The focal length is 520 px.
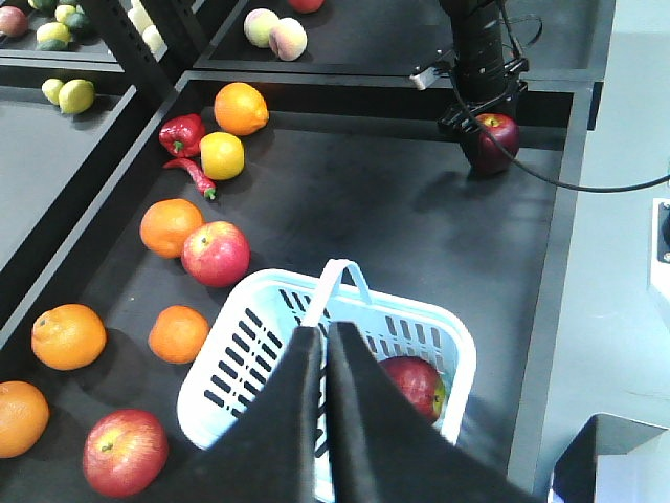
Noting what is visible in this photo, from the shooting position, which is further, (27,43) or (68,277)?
(27,43)

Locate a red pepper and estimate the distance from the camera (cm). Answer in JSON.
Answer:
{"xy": [182, 134], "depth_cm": 93.9}

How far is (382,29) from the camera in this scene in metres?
1.065

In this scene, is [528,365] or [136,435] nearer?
[528,365]

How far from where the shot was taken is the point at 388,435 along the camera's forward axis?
0.072 m

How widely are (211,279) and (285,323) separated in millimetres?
149

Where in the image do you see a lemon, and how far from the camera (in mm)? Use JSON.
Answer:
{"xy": [221, 154], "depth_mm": 864}

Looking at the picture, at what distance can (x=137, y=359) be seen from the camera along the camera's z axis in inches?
29.74

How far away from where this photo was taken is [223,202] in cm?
89.3

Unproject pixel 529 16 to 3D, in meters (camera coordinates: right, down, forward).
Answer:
(0.373, -0.389, 0.951)

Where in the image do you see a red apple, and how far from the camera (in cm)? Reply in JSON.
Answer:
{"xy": [215, 254], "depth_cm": 72.3}

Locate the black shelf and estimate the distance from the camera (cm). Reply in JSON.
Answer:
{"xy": [366, 210], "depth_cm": 79.5}

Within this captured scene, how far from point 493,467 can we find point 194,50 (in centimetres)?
91.6

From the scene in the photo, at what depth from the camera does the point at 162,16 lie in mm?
1001

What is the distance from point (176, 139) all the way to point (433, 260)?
1.705 ft

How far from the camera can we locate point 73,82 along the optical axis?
3.709 ft

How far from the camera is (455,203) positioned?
0.753 meters

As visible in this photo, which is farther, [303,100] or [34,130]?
[34,130]

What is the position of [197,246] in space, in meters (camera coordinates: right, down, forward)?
(-0.179, 0.025, 0.730)

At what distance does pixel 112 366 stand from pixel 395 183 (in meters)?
0.503

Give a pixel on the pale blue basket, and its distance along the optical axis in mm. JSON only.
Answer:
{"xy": [252, 346], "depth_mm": 608}

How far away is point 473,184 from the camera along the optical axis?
30.04 inches
